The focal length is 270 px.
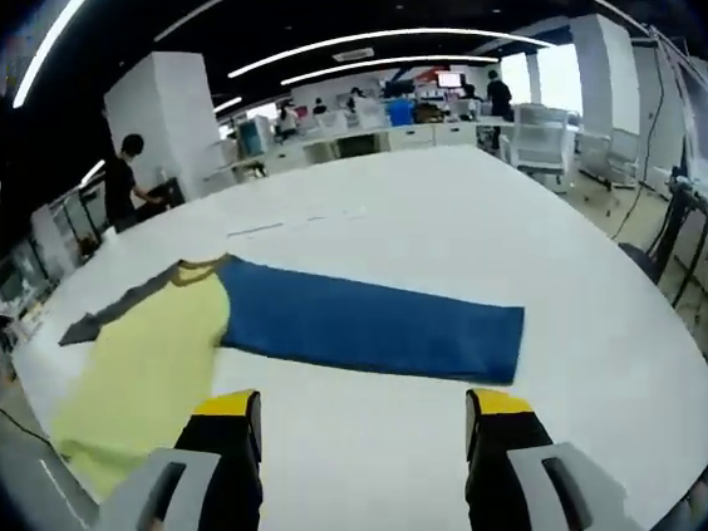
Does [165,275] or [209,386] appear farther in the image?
[165,275]

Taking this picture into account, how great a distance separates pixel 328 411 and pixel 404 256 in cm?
22.0

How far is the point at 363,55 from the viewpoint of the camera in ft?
16.500

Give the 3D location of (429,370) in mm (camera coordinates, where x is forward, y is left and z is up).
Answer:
(191, -59, -83)

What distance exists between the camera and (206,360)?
23.6 centimetres

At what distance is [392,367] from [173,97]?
3.479m

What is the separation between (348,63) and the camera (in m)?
5.472

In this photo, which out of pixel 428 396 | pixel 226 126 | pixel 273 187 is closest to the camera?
pixel 428 396

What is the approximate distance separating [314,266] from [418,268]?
142 mm

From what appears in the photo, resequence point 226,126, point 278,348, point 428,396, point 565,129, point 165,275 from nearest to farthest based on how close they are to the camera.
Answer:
1. point 428,396
2. point 278,348
3. point 165,275
4. point 565,129
5. point 226,126

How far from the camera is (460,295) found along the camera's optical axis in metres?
0.258

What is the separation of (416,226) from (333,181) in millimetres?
421

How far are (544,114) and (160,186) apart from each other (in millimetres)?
3545

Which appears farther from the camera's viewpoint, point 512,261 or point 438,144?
point 438,144

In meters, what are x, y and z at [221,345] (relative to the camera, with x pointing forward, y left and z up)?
(0.264, 0.150, -0.089)

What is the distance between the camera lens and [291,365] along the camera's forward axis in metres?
0.226

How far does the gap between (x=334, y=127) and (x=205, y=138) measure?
1.829 meters

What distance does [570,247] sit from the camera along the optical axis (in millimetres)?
277

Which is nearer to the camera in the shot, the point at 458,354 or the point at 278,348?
the point at 458,354

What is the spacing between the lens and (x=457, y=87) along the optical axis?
3.892 metres

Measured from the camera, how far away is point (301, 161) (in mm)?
2312

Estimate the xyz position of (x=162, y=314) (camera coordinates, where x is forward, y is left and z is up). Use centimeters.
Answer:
(33.9, 30.6, -7.3)

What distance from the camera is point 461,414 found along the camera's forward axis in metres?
0.155
